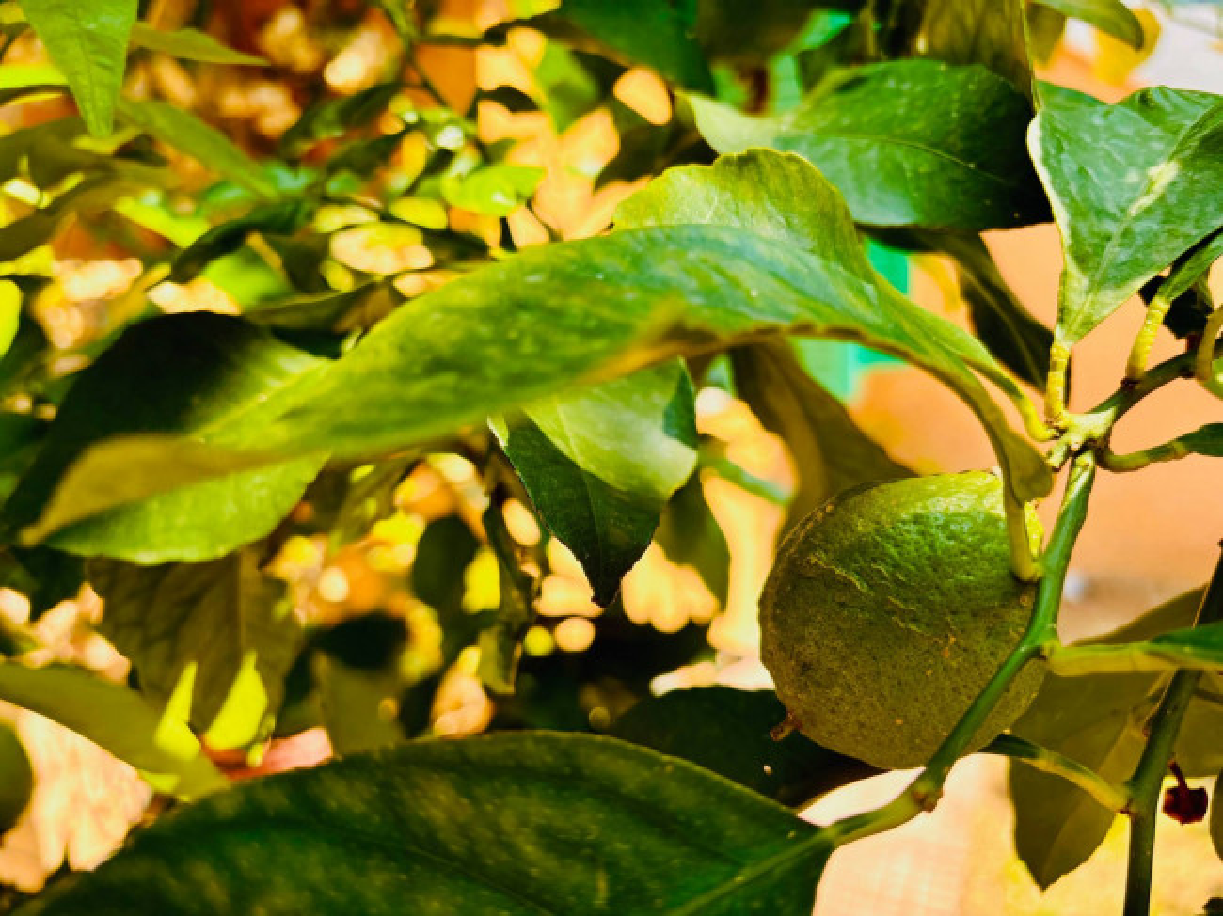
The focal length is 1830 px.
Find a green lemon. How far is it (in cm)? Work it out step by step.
Location: (896, 615)
Endpoints: (836, 747), (971, 473)
Span in the image = sqrt((971 - 836)**2 + (747 - 473)**2) = 305 px
Physical span ~ 5.5 cm
Distance = focal length * physical span / span in the image = 1830 * 5.5 / 305 = 33.0 cm
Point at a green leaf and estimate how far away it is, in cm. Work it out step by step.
Location: (905, 151)
Endpoints: (695, 110), (1030, 162)
Span in the image = sqrt((1030 - 695)**2 + (162 - 110)**2) = 339 px
Physical span ~ 7.2 cm
Distance = focal length * physical span / span in the image = 1830 * 7.2 / 339 = 38.9 cm
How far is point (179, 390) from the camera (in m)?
0.355
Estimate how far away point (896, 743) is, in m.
0.331
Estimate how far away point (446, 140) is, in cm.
50.6
